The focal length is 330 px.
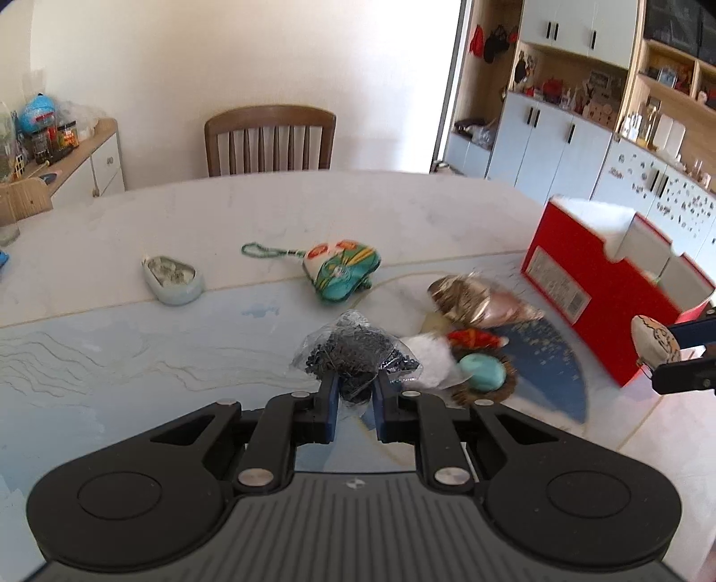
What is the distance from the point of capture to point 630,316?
253 mm

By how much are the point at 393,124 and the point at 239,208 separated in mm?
1054

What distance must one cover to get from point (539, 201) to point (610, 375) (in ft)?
7.656

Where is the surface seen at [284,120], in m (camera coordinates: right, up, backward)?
(-0.240, 0.611, -1.014)

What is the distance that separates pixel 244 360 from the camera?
0.256 meters

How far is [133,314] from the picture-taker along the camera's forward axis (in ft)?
0.900

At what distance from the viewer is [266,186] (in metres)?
0.513

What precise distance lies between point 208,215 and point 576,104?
2.718 m

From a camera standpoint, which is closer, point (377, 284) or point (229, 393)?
point (229, 393)

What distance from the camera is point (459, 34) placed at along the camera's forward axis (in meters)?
2.235

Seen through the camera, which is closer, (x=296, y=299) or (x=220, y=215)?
(x=296, y=299)

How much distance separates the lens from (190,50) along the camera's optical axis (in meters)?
0.779

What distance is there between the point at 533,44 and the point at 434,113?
1618 mm

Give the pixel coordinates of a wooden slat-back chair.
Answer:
[270, 116]

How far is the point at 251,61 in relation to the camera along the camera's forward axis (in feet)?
2.934

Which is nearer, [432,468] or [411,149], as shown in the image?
[432,468]

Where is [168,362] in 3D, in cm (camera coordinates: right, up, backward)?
(-15.2, -5.2, -24.2)

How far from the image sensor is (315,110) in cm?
102.2
